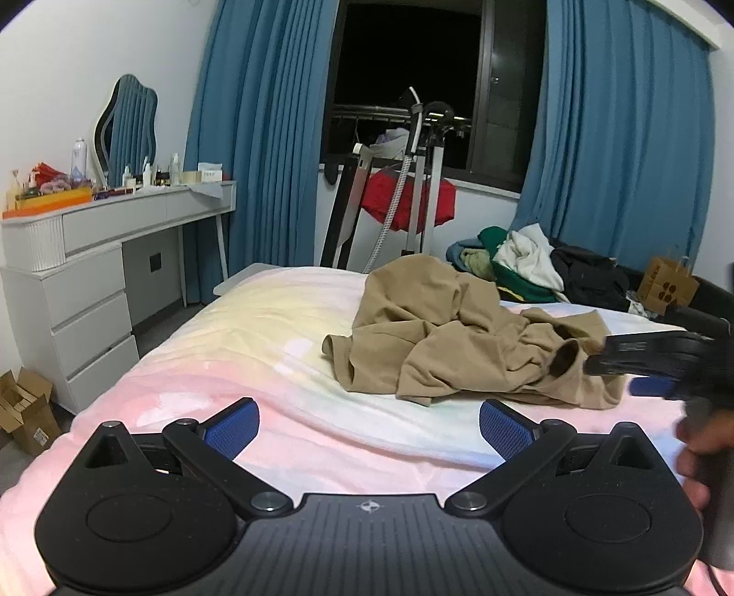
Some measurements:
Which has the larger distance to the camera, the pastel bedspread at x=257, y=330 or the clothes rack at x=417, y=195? The clothes rack
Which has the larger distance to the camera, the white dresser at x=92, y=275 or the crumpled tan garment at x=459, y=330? The white dresser
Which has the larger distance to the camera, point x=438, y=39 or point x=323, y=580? Point x=438, y=39
